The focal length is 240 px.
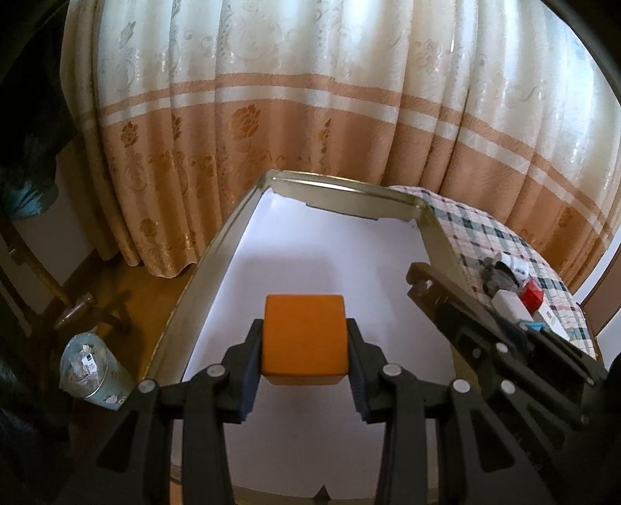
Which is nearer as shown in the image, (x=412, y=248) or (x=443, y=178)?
(x=412, y=248)

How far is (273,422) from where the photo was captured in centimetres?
11.7

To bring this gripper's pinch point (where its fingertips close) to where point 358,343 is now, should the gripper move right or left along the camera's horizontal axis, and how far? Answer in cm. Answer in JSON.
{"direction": "right", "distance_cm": 2.3}

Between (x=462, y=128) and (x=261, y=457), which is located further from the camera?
(x=462, y=128)

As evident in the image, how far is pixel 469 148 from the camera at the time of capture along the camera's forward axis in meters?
0.34

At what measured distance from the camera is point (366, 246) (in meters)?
0.24

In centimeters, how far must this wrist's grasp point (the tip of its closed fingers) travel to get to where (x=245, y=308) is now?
6.2

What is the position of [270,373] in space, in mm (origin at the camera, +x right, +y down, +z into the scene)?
(-14, 45, 92)

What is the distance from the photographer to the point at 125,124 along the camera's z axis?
45.3cm

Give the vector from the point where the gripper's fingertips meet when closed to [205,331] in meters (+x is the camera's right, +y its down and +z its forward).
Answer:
(-0.069, 0.012, 0.024)

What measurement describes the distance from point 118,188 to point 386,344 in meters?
0.86

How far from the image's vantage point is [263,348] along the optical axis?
0.318ft

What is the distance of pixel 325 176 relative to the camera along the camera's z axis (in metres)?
0.26

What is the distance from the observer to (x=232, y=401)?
67 millimetres

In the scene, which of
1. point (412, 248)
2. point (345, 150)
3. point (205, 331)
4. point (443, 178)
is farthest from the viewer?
point (345, 150)

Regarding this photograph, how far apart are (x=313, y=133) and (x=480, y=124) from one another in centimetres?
34.2

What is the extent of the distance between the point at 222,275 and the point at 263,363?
4.32 inches

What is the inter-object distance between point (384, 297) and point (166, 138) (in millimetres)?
712

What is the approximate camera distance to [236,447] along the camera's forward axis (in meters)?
0.10

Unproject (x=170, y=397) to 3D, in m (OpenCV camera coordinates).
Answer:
(-0.047, 0.047, 0.065)

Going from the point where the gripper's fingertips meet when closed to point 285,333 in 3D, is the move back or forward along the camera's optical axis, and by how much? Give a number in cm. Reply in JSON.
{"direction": "back", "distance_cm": 3.0}

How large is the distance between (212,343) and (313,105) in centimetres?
41.8

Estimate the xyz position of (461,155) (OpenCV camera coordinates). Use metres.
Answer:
(0.315, -0.221, 0.359)

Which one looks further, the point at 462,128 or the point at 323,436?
the point at 462,128

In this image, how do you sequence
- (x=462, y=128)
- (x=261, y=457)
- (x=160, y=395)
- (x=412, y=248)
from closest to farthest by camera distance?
1. (x=160, y=395)
2. (x=261, y=457)
3. (x=412, y=248)
4. (x=462, y=128)

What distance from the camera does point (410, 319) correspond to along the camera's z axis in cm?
18.2

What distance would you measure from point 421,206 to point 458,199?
268 millimetres
